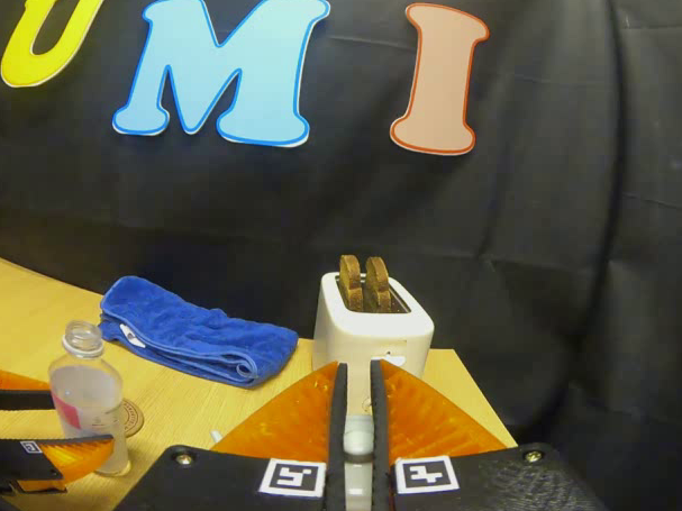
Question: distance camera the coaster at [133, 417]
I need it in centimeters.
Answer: 34.1 centimeters.

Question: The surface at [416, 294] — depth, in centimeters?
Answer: 63.7 centimeters.

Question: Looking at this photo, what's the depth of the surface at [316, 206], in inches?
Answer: 22.7 inches.

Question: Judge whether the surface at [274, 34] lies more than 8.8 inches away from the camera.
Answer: Yes.

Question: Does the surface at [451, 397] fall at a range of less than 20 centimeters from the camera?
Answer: No.

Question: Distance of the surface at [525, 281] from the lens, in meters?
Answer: 0.589 meters.

